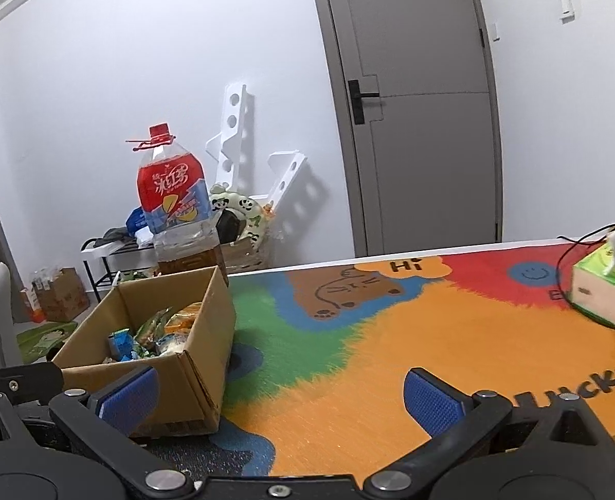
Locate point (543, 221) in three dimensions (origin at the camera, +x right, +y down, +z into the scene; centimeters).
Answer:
(104.9, -14.1, 147.5)

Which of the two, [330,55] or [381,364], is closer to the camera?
[381,364]

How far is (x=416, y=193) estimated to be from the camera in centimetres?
198.7

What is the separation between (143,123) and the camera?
1.947m

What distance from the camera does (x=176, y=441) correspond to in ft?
1.062

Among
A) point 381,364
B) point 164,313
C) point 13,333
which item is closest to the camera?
point 381,364

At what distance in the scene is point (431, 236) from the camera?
206.4 cm

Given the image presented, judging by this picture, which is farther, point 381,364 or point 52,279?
point 52,279

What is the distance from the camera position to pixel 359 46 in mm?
1737

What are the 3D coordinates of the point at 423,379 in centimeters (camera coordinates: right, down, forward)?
(3.7, 4.0, 11.4)

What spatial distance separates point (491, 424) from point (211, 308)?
13.85 inches

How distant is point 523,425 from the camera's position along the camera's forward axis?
76 millimetres

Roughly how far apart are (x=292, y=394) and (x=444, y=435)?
329mm

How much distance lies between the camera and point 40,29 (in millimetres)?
1716

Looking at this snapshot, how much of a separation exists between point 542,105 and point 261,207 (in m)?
1.393

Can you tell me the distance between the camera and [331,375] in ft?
1.304

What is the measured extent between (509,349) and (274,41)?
6.073 feet

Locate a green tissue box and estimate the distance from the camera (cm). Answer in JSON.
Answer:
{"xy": [605, 288], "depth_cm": 36.6}
